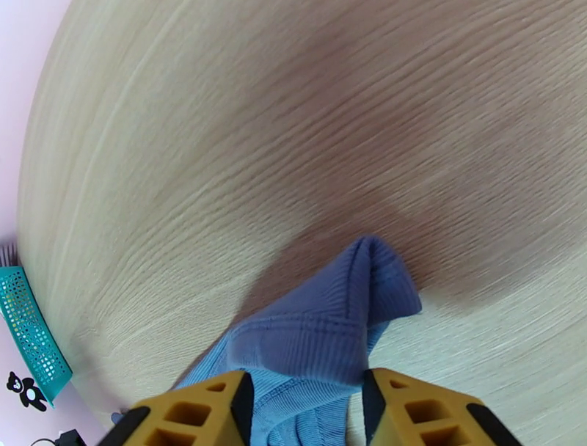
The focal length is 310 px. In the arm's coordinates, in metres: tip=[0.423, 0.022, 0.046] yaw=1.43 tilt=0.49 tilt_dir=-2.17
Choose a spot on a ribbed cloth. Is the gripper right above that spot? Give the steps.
Ribbed cloth: pixel (351, 301)
Spot straight below the gripper: (349, 327)
Error right in the image ~ 0.006 m
Error up in the image ~ 0.025 m
Image right, in the arm's axes = (cos(yaw), sin(yaw)) = (cos(1.43), sin(1.43)) = (0.140, 0.990)
Image up, in the arm's axes = (-sin(yaw), cos(yaw)) = (-0.990, 0.140)
Move = error right * image right + error up * image up = 0.006 * (0.140, 0.990) + 0.025 * (-0.990, 0.140) = (-0.024, 0.009) m
Target = tip + move = (0.423, 0.022) + (-0.024, 0.009) = (0.399, 0.031) m
Distance to move = sqrt((-0.024)**2 + 0.009**2) = 0.026 m
Lined up (within 0.02 m)? 0.026 >= 0.02, so no
